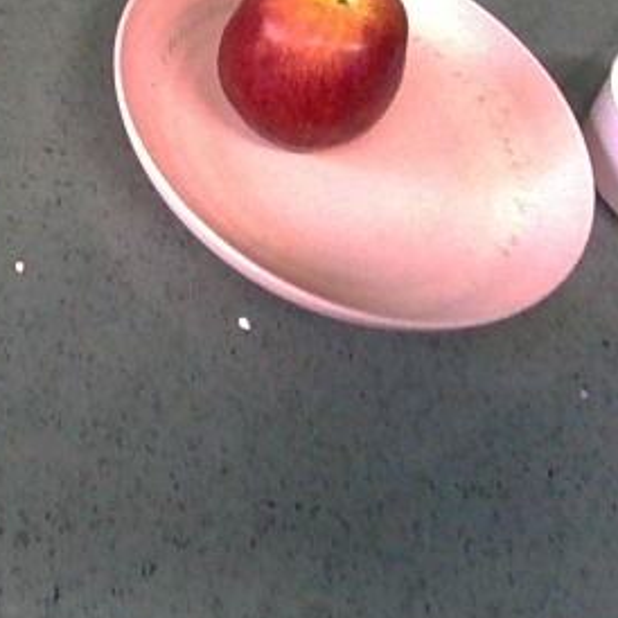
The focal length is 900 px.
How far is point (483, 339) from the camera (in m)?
0.359
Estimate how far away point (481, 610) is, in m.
0.292
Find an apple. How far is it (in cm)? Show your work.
Location: (314, 39)
Opposite edges: (239, 1), (389, 101)
Size in the image = sqrt((389 - 239)**2 + (101 - 1)**2) = 180 px
Physical size ~ 7.2 cm
Depth = focal length * physical size / size in the image = 900 * 7.2 / 180 = 36.0 cm
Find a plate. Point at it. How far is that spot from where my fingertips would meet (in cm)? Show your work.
Where the fingertips would meet: pixel (264, 412), depth ~ 10.2 cm
Plate: pixel (440, 222), depth ~ 38.9 cm
Forward = object depth - fingertip depth = 38.9 - 10.2 = 28.7 cm
Right of the fingertips ~ 10.1 cm
Down from the fingertips ~ -2.2 cm
Distance = sqrt(forward**2 + right**2 + down**2) = sqrt(28.7**2 + 10.1**2 + (-2.2)**2) = 30.5 cm
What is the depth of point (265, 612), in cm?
27.3
